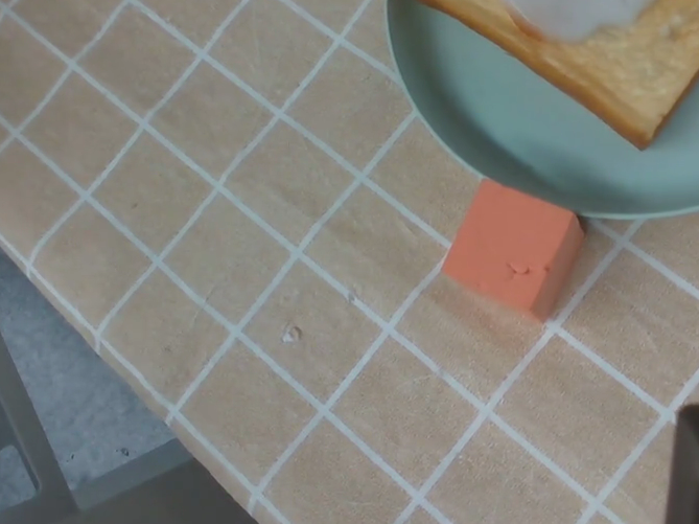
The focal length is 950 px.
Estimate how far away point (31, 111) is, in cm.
42.8
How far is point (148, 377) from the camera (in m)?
0.382
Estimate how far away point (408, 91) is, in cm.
35.6
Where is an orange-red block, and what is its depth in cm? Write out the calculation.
Position in the image: (521, 236)
Endpoints: (493, 298), (537, 198)
Size in the image = sqrt((537 - 493)^2 + (298 - 198)^2) = 109 px
Actual size ≈ 3.7 cm
Depth = focal length * actual size / size in the image = 950 * 3.7 / 109 = 32.2 cm
